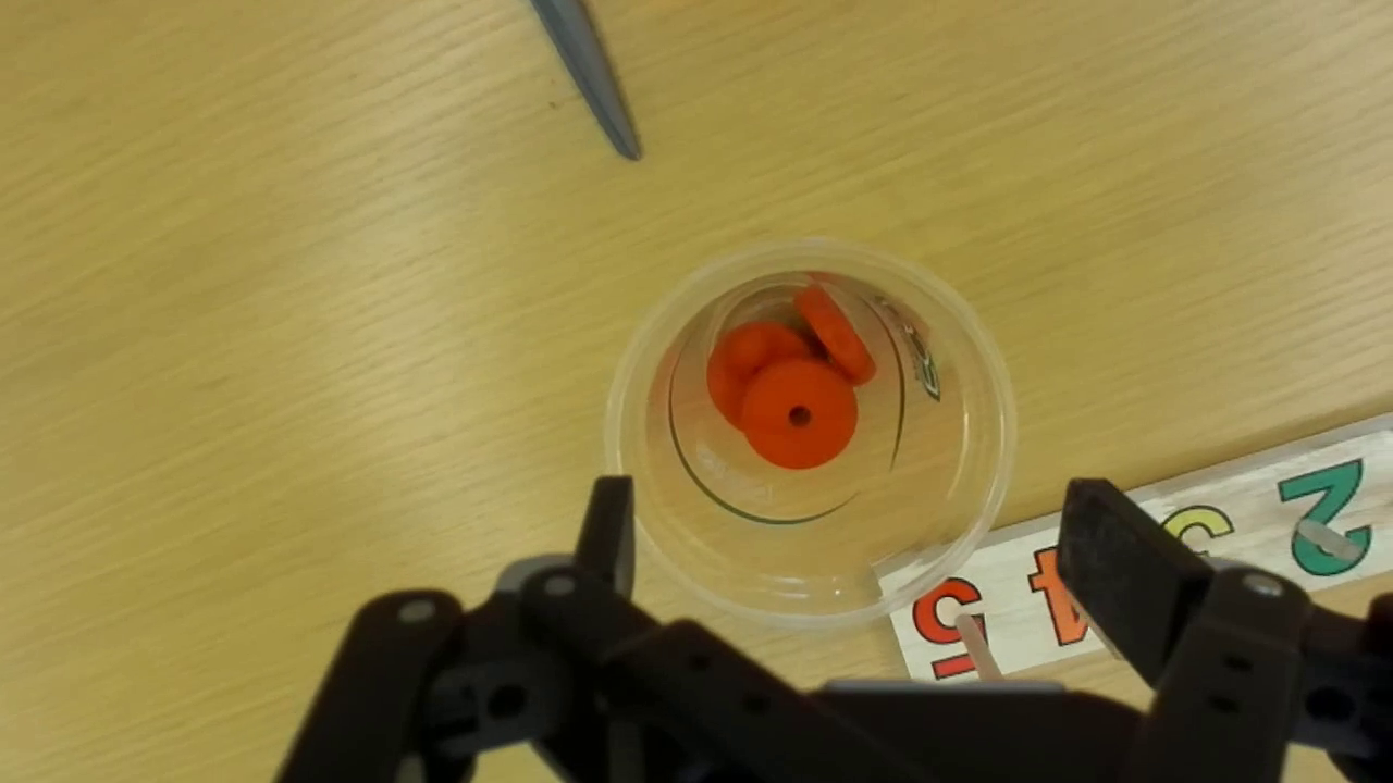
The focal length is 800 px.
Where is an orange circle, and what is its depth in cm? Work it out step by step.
Pixel: (756, 344)
Edges: (712, 398), (786, 325)
Apparent span = √((786 − 712)² + (398 − 325)²) = 104 px
Actual span ≈ 3.5 cm
Distance = focal length × actual span / apparent span = 800 × 3.5 / 104 = 26.9 cm
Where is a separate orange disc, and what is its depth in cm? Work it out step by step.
Pixel: (800, 395)
Edges: (741, 414), (857, 414)
Apparent span = 857 − 741 = 116 px
Actual span ≈ 3.9 cm
Distance = focal length × actual span / apparent span = 800 × 3.9 / 116 = 26.9 cm
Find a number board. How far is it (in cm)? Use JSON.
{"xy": [1245, 507], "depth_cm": 28.5}
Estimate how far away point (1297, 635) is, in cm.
10.4
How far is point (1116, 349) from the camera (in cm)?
28.3
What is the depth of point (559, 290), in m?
0.287
